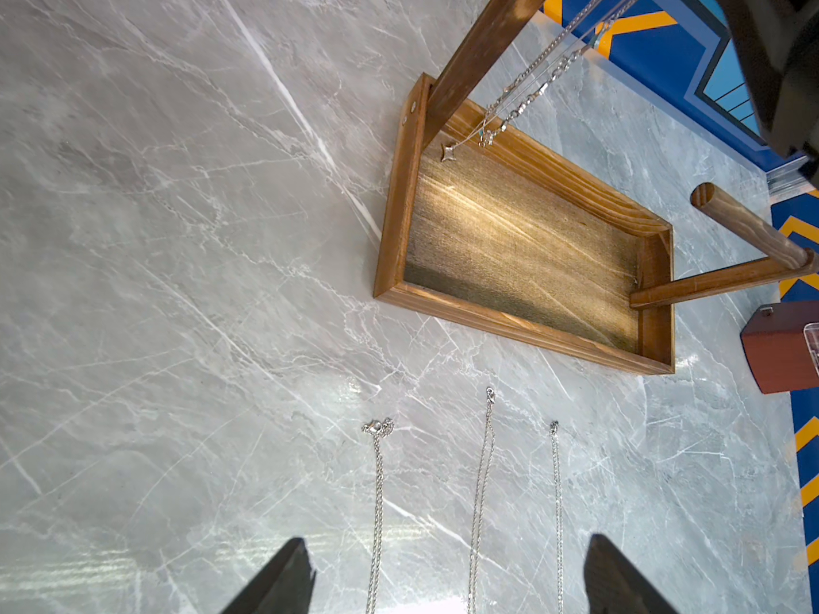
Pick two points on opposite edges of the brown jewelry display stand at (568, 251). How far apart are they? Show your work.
Real size ≈ 32.2 cm
Edges: (406, 100), (673, 348)
Size in pixels = √((673 - 406)² + (348 - 100)²) = 364 px
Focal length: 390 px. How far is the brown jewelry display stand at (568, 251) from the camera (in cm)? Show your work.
Distance = focal length × real size / size in pixels = 390 × 32.2 / 364 = 34.5 cm
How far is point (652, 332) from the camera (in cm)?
39.8
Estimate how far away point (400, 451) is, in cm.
26.5
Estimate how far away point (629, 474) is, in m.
0.381
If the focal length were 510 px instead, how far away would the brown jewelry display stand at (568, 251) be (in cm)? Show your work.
Distance = focal length × real size / size in pixels = 510 × 32.2 / 364 = 45.1 cm
